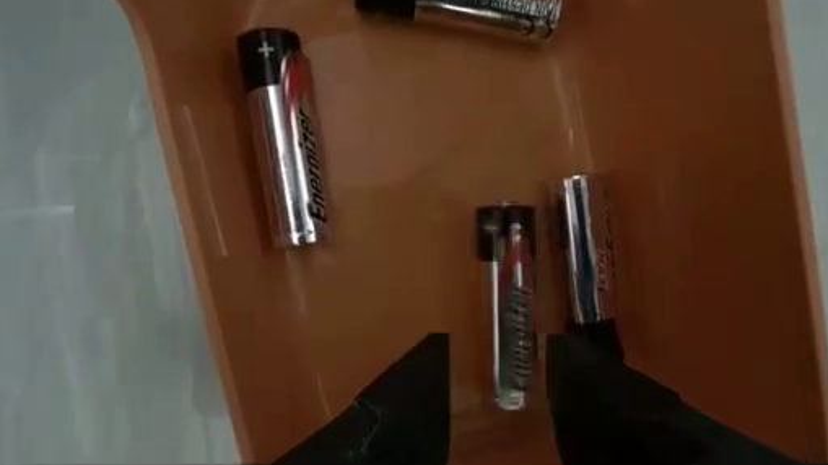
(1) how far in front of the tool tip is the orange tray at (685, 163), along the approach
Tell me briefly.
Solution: To be level with the orange tray at (685, 163), the gripper must still advance 0.014m.
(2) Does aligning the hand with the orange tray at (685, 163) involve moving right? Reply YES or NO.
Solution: YES.
